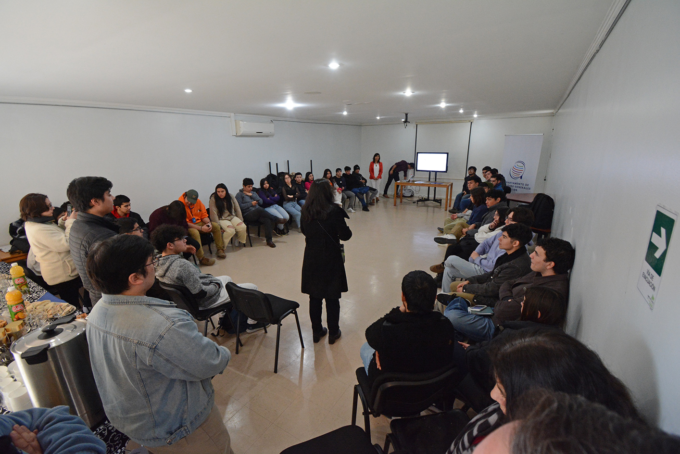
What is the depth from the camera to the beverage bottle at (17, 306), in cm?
155.4
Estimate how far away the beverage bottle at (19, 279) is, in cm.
183.7
